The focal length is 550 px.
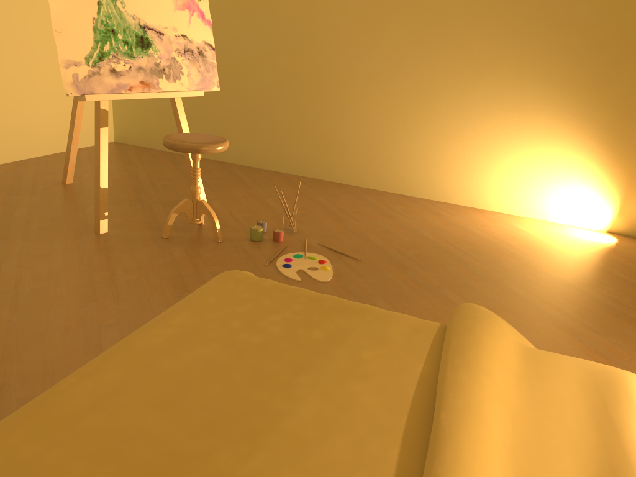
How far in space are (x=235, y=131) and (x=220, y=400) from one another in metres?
3.88

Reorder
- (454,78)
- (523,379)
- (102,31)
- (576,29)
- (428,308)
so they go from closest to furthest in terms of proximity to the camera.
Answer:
(523,379) → (428,308) → (102,31) → (576,29) → (454,78)

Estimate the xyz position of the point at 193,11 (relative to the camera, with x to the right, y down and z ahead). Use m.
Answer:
(-0.76, -1.38, 3.34)

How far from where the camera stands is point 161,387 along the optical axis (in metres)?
1.14

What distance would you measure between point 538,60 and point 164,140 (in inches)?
100

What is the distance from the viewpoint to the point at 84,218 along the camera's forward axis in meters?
3.24

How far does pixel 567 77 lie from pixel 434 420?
3361mm

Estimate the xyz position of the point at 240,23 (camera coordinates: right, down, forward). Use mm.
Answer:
(-624, -1736, 4444)

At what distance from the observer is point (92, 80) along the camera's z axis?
285 centimetres

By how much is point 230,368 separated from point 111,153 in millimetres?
4086

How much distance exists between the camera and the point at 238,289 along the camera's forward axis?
160 cm

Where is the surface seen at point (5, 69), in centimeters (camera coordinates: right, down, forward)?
(-230, -125, 406)

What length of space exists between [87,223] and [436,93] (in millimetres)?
2559

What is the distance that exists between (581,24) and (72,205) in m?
3.45

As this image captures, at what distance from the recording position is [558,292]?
2.83m

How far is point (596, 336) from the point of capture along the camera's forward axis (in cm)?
242

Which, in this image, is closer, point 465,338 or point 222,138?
point 465,338

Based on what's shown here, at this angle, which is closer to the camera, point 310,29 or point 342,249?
point 342,249

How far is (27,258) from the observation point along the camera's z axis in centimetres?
266

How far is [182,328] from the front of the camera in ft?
4.48

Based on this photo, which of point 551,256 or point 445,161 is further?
point 445,161

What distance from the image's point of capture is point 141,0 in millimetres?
3051

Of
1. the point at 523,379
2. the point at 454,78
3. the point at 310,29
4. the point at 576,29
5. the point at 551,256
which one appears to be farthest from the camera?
the point at 310,29
